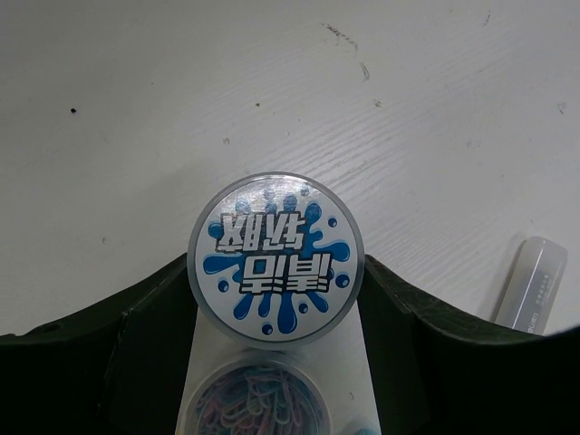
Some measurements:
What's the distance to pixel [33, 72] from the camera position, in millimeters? Approximately 203 millimeters.
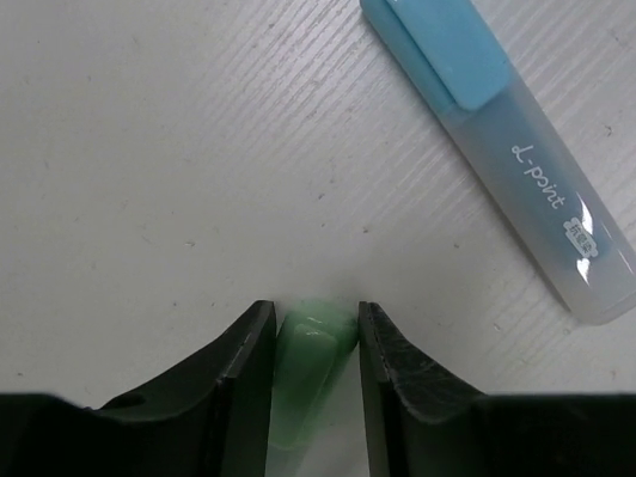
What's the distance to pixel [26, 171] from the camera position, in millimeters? Approximately 154 millimeters.
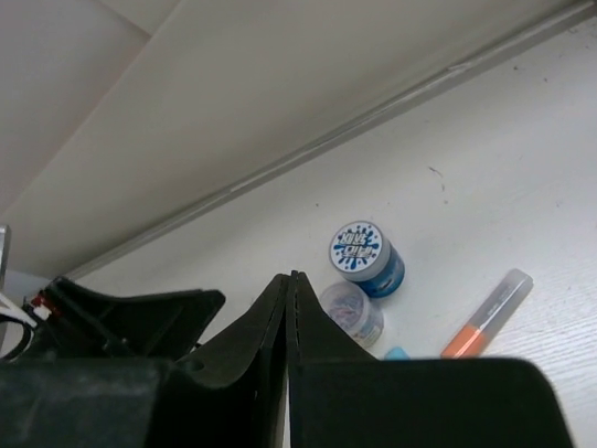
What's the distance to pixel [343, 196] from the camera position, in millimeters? Approximately 593 millimeters.
